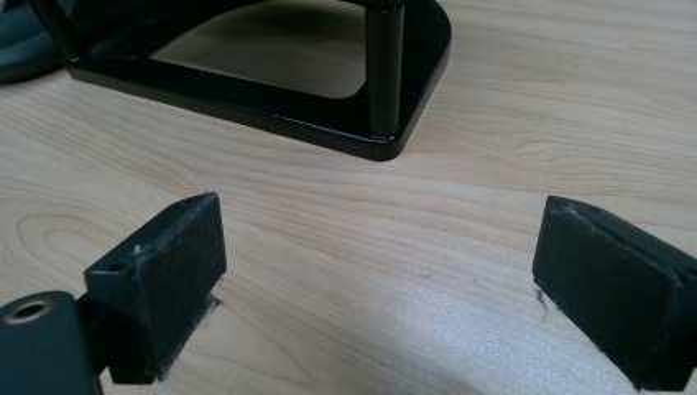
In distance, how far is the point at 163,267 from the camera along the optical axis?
65 millimetres

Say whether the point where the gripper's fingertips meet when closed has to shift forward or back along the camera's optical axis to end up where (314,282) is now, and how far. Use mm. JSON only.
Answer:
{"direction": "forward", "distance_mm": 38}

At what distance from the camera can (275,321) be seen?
0.141 meters

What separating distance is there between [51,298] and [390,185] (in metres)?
0.146

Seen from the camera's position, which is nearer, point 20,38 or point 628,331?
point 628,331

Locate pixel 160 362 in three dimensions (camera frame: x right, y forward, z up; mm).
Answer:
(-34, 64, -30)

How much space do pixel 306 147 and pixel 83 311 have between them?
156 mm

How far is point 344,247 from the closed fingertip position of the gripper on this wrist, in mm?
52

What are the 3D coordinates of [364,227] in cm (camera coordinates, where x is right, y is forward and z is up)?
(0.8, 16.7, -1.4)

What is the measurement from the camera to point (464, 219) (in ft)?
0.548

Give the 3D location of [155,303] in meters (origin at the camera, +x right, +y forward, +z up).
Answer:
(-0.034, 0.063, -0.019)

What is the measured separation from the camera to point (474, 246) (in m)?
0.158

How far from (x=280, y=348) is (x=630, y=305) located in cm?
11.0

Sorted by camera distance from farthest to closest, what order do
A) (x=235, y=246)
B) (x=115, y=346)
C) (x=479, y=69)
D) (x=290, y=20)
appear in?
(x=290, y=20), (x=479, y=69), (x=235, y=246), (x=115, y=346)

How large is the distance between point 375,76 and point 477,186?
74 mm

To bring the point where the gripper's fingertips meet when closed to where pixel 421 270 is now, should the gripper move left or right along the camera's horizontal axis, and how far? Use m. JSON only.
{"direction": "right", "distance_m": 0.022}

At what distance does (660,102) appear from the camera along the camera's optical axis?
0.216 meters

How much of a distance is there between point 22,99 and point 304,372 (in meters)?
0.290

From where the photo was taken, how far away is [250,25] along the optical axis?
31.7cm

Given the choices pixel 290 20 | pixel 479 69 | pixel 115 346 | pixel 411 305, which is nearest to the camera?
pixel 115 346

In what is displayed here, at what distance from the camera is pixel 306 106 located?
210 mm

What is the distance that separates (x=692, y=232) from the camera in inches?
6.15

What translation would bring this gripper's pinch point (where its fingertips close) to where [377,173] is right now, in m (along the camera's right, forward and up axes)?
(0.007, 0.077, 0.019)

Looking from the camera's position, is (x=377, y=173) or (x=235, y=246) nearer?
(x=235, y=246)

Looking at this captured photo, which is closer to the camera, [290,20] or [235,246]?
[235,246]

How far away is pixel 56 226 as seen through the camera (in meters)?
0.178

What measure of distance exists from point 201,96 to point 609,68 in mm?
274
